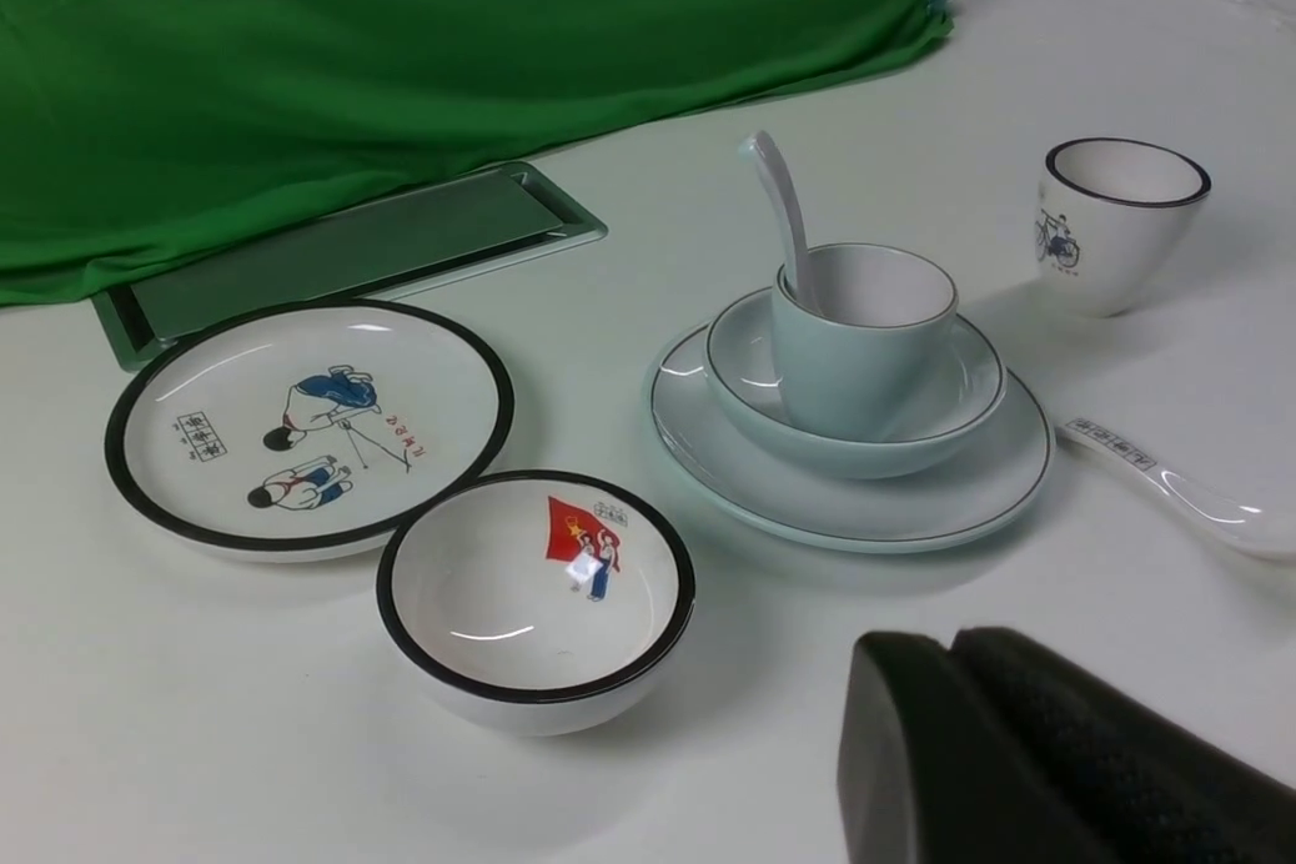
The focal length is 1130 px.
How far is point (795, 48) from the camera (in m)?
0.859
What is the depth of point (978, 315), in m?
0.624
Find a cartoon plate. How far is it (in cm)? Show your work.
Position in the image: (322, 412)
Opposite edges: (104, 442), (511, 421)
Size in pixels = √((511 − 104)² + (442 − 421)²) = 408 px
Real size ≈ 19.0 cm
Distance = focal length × real size ÷ size in pixels = 1130 × 19.0 ÷ 408 = 52.6 cm
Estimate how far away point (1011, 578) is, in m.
0.473
